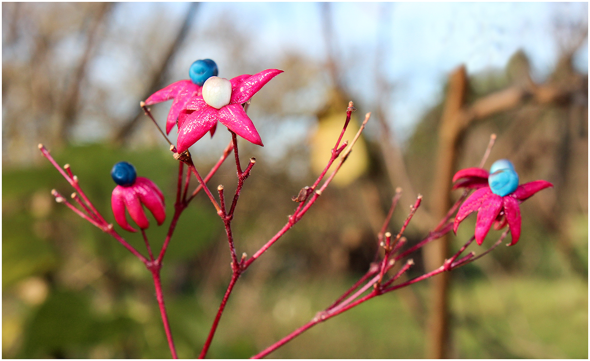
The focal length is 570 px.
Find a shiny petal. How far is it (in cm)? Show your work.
Location: (252, 85)
Opposite edges: (229, 102), (277, 69)
Apparent size = √((277 - 229)² + (102 - 69)²) = 58 px
True size ≈ 1.2 cm
Distance from the camera = focal length · true size / apparent size = 570 · 1.2 / 58 = 11.8 cm
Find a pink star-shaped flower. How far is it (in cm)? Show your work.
Location: (221, 108)
Opposite edges: (177, 138), (281, 70)
Apparent size = √((281 - 177)² + (138 - 70)²) = 124 px
True size ≈ 2.5 cm
Distance from the camera = focal length · true size / apparent size = 570 · 2.5 / 124 = 11.5 cm
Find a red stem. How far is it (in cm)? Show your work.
Location: (163, 309)
Opposite edges: (153, 267), (173, 358)
Apparent size = √((173 - 153)² + (358 - 267)²) = 93 px
True size ≈ 2.2 cm
Distance from the camera = focal length · true size / apparent size = 570 · 2.2 / 93 = 13.5 cm
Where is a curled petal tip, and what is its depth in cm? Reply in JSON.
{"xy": [471, 173], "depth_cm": 13.3}
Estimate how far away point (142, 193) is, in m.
0.13
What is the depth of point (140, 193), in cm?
13.2
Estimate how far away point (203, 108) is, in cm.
11.7
